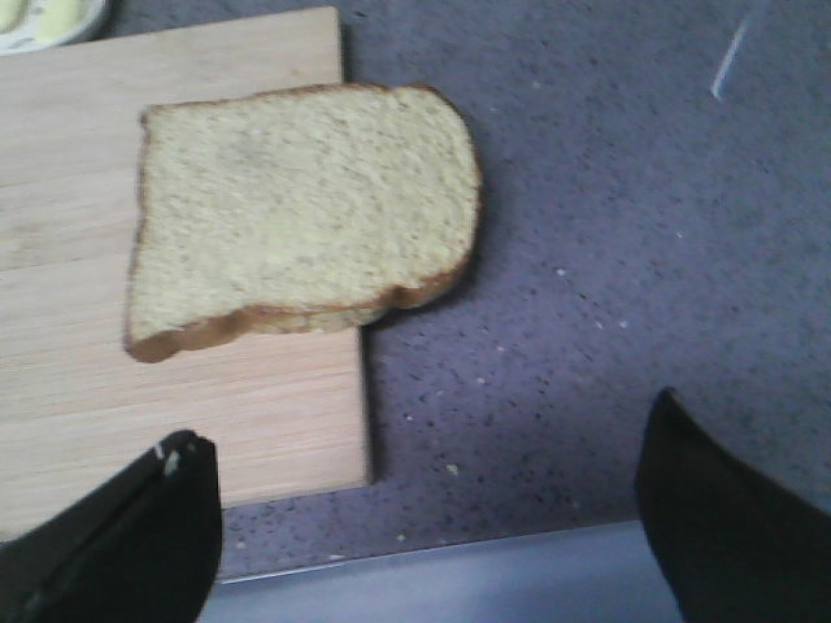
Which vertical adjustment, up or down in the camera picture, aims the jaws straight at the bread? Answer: up
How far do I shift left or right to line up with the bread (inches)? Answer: left by 1.7
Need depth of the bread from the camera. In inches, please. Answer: 10.2
